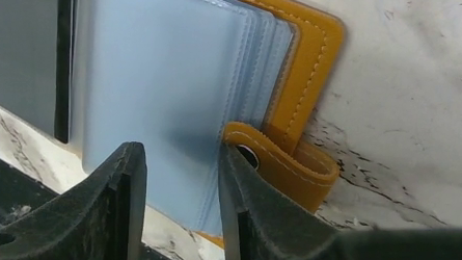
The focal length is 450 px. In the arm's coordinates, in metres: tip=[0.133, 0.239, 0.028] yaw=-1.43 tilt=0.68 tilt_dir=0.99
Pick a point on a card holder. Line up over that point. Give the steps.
Card holder: pixel (266, 70)
Going straight down, the gripper lands at: (190, 146)
Offset right in the picture ≈ 0.026 m
Offset up in the picture ≈ 0.032 m
Picture right, in the arm's axes = (cos(yaw), sin(yaw)) = (cos(-1.43), sin(-1.43)) = (0.140, -0.990)
Picture up, in the arm's axes = (-sin(yaw), cos(yaw)) = (0.990, 0.140)
Move = offset right × picture right + offset up × picture up = 0.026 × (0.140, -0.990) + 0.032 × (0.990, 0.140) = (0.035, -0.021) m
Target = tip + move = (0.133, 0.239) + (0.035, -0.021) = (0.168, 0.218) m
Length of the move = √(0.035² + (-0.021)²) = 0.041 m
Lined up to begin with (within 0.02 m)? 0.041 ≥ 0.02, so no
